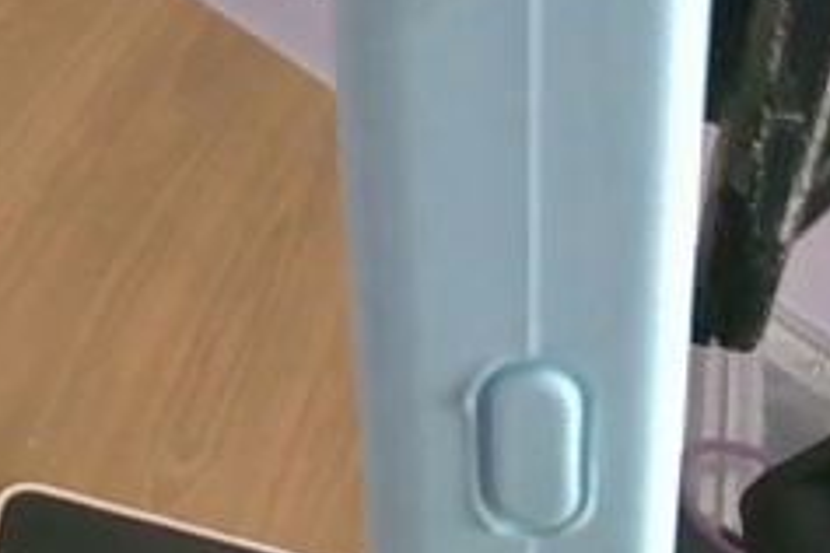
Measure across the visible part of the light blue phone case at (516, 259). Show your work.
Real span ~ 1.4 cm
Edges: (355, 259), (691, 259)
Apparent span = 691 - 355 = 336 px
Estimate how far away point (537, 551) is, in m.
0.06
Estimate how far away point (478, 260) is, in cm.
5.7
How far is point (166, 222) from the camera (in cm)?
58.7
